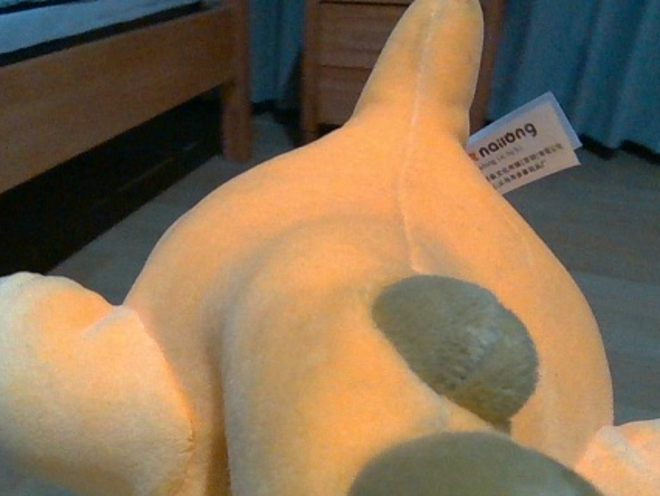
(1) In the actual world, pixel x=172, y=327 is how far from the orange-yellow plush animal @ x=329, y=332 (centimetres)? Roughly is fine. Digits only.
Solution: 6
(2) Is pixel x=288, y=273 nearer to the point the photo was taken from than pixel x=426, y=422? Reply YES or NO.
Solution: NO
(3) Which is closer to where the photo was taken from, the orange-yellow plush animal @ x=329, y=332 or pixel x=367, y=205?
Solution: orange-yellow plush animal @ x=329, y=332
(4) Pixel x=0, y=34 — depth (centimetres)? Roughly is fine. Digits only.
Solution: 88
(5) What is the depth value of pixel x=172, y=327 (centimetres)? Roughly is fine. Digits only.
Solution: 12
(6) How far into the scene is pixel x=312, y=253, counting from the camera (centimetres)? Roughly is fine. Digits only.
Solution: 9
